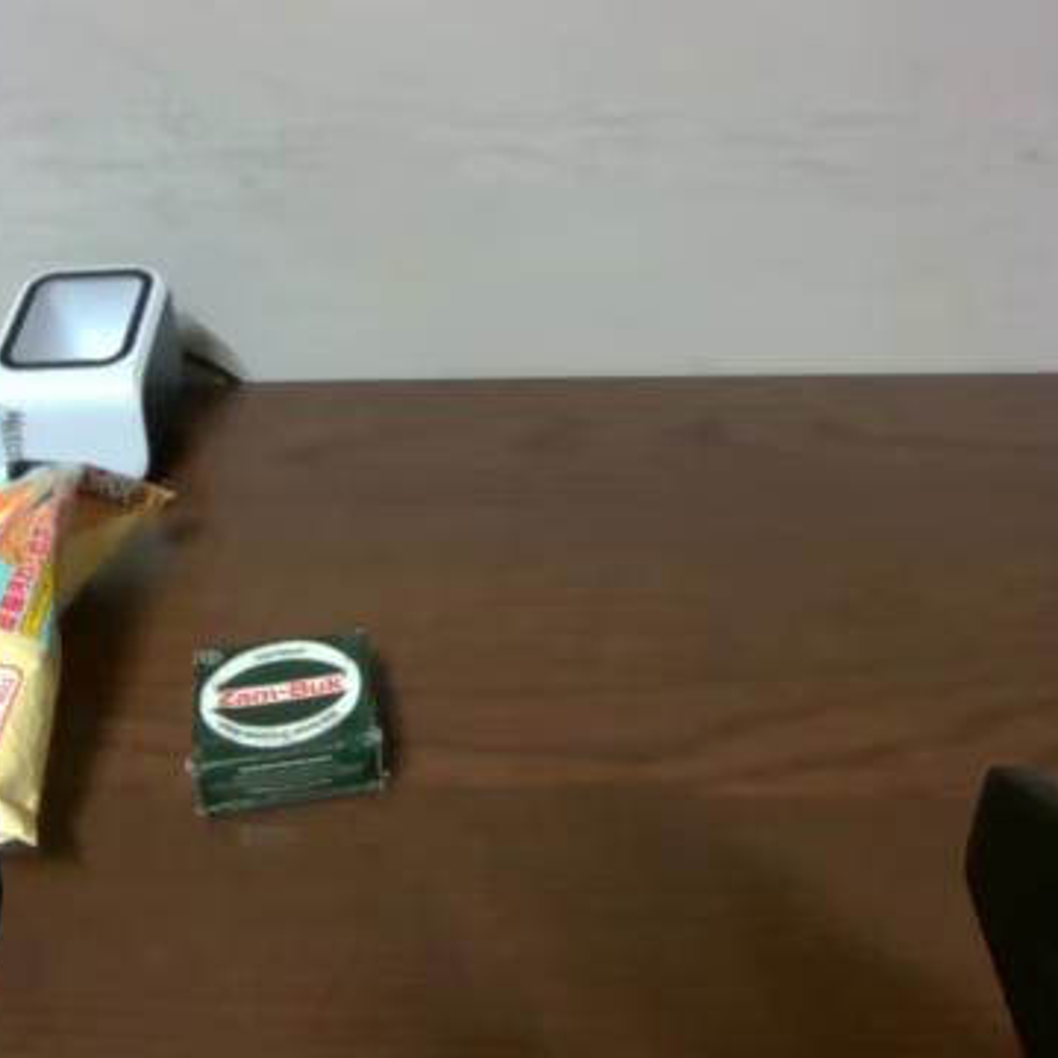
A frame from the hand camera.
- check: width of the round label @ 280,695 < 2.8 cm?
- No.
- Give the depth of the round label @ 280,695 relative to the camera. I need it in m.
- 0.326 m.
